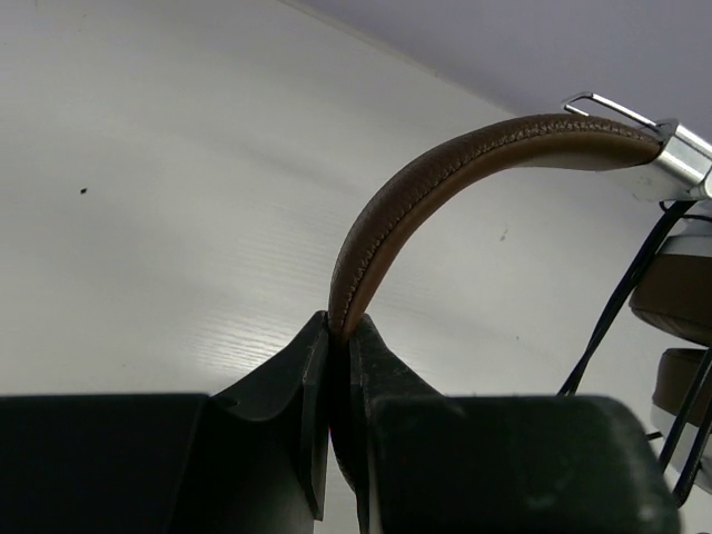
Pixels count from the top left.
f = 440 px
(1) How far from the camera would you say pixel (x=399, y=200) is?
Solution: 117 millimetres
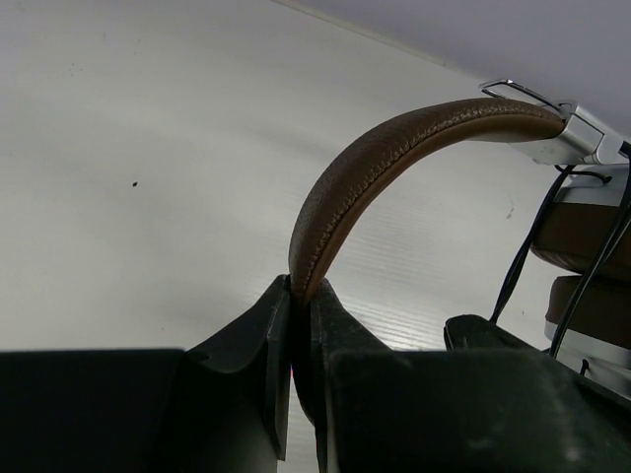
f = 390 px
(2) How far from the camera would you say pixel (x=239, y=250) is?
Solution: 318 millimetres
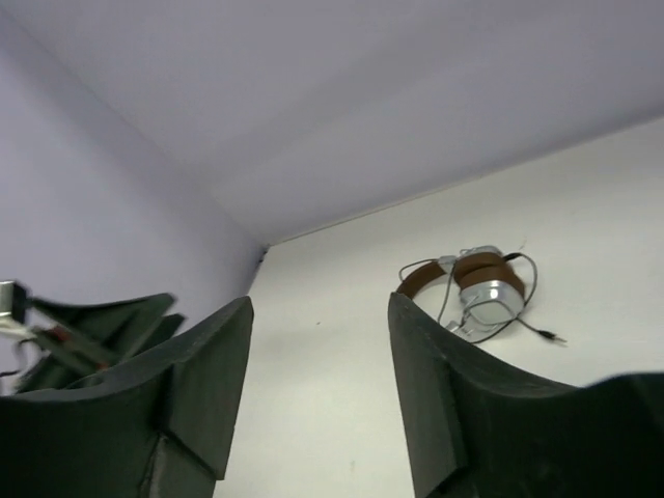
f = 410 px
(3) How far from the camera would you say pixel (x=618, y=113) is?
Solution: 617 millimetres
